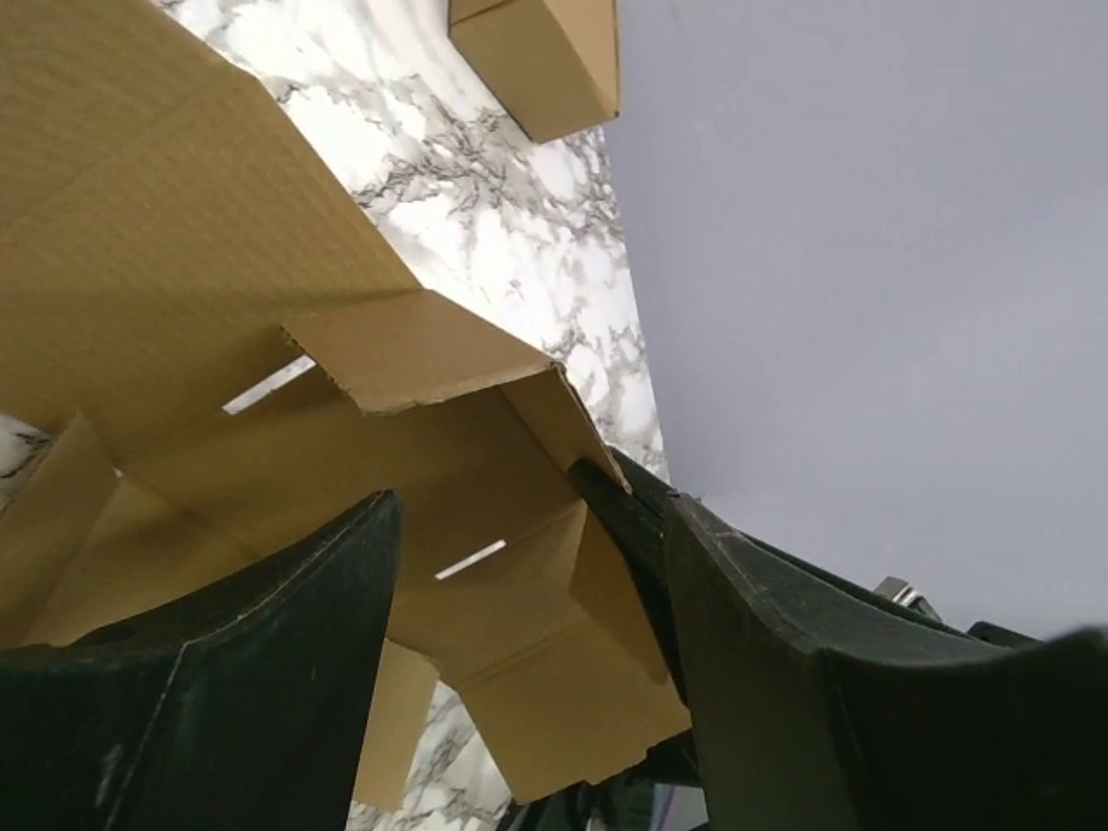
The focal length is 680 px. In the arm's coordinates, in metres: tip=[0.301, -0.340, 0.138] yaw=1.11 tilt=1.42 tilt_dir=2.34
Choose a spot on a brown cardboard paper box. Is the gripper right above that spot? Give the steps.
Brown cardboard paper box: pixel (186, 255)
Where the gripper would land: (168, 542)
Error right in the picture ≈ -0.055 m, ignoring height (the point only appears right of the landing spot because of the viewpoint)
Error up in the picture ≈ 0.046 m
Picture right, in the arm's axes = (cos(yaw), sin(yaw)) = (cos(1.11), sin(1.11)) = (0.445, 0.896)
Picture up, in the arm's axes = (-sin(yaw), cos(yaw)) = (-0.896, 0.445)
Move = error right × picture right + error up × picture up = -0.055 × (0.445, 0.896) + 0.046 × (-0.896, 0.445) = (-0.066, -0.029) m
New position = tip + move = (0.301, -0.340) + (-0.066, -0.029) = (0.235, -0.369) m
Distance to move = √((-0.066)² + (-0.029)²) = 0.072 m
Lined up (within 0.02 m)? 0.072 ≥ 0.02, so no
